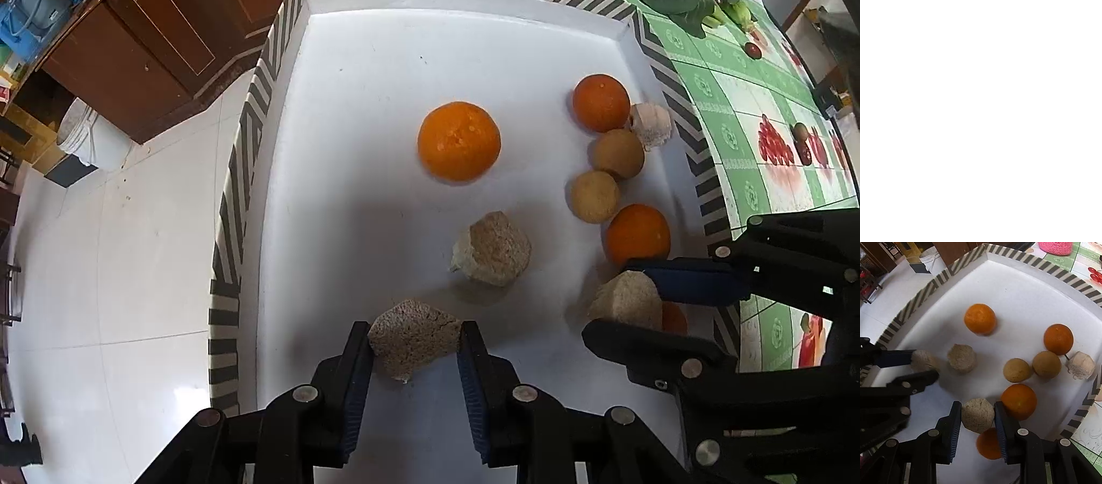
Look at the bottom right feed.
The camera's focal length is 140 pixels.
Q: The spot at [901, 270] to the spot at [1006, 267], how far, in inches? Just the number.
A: 115.2
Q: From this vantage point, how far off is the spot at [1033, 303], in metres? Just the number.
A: 0.160
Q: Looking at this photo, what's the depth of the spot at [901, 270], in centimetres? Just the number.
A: 202.5
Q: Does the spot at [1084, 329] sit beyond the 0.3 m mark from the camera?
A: Nope
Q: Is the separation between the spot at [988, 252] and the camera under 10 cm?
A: Nope
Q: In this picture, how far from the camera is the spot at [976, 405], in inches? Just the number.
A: 4.3
